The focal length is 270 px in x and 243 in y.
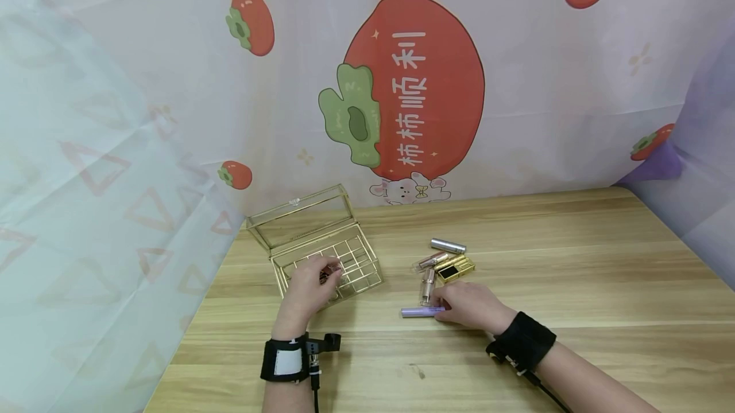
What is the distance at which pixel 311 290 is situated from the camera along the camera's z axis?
1.381 ft

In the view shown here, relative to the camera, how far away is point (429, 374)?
0.432 meters

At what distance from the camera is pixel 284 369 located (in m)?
0.356

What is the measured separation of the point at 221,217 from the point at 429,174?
551mm

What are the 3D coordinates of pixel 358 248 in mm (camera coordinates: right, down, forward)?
(-34, 97, 561)

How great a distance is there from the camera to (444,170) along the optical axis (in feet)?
2.031

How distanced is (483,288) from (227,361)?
48.3cm

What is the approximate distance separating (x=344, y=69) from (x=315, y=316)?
1.666 ft

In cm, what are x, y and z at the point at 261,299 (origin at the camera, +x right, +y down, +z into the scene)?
(-24.4, 22.5, 58.4)

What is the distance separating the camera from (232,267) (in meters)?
0.640

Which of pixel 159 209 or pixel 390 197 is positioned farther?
pixel 390 197

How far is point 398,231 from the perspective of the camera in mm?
648

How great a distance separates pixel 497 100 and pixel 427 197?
307mm

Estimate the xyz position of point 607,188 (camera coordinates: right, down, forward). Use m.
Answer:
(0.564, -0.047, 0.655)

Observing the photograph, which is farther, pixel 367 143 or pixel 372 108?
pixel 367 143

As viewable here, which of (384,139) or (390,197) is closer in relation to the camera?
(384,139)

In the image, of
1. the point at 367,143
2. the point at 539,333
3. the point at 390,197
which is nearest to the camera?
the point at 539,333

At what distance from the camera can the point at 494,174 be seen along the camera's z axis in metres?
0.612

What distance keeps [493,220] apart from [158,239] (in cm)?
72.0

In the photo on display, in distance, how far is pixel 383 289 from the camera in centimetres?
55.2

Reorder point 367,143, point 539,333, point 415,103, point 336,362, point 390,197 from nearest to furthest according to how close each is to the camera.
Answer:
1. point 539,333
2. point 336,362
3. point 415,103
4. point 367,143
5. point 390,197

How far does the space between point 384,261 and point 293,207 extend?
0.798 feet

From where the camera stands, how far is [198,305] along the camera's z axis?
595 millimetres
